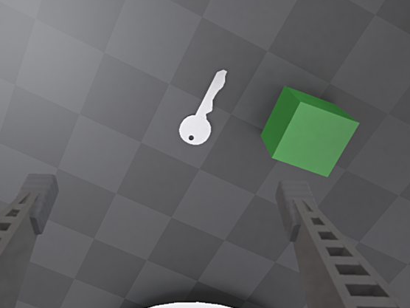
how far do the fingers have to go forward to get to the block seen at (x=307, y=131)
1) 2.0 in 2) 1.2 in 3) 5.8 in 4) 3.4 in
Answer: 4
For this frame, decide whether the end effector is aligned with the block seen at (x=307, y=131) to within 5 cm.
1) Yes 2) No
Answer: 2
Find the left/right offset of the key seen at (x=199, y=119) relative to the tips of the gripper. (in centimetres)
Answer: right by 1.7 cm
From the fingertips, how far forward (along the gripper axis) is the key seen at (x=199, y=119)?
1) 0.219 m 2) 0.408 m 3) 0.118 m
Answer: 3
